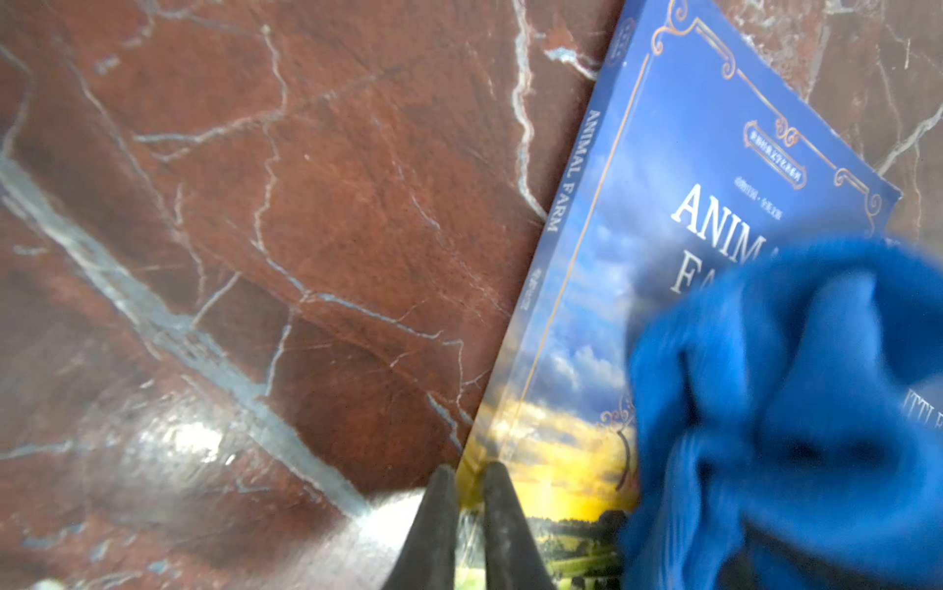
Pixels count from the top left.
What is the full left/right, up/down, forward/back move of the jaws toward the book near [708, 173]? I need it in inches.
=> 3.2in to the right, 2.8in up and 2.2in forward.
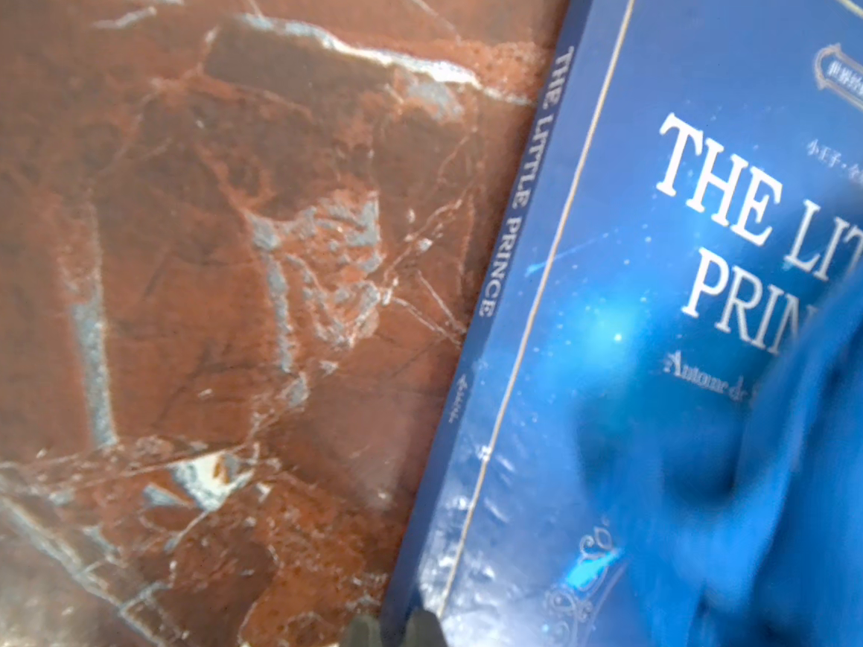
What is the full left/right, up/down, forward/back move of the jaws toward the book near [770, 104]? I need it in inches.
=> 3.3in to the right, 3.3in up and 2.4in forward.
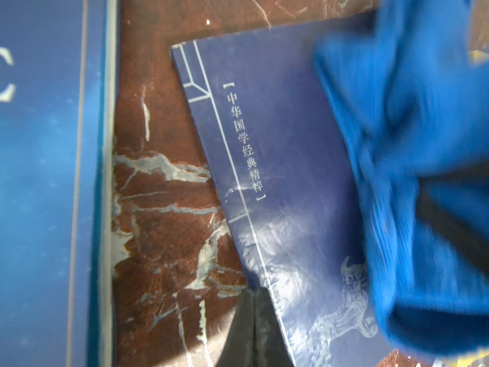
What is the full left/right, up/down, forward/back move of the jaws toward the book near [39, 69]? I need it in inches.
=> 2.6in to the left, 3.5in up and 0.3in forward.
